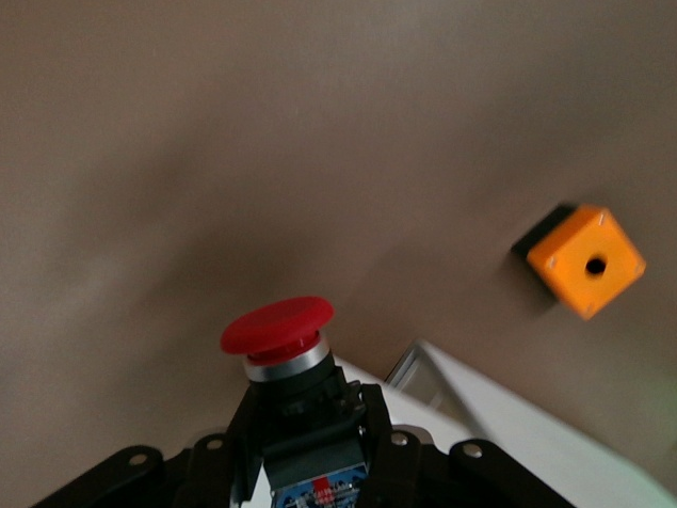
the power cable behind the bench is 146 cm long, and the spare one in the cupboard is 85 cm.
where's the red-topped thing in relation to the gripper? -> between the gripper's fingers
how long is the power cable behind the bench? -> the power cable behind the bench is 146 cm long.
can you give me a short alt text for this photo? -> a robot gripper holds a red push button above a brownish surface, with an orange and black box off to the right.
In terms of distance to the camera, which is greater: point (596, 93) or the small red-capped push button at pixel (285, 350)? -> point (596, 93)
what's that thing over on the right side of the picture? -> an orange and black box with a round hole
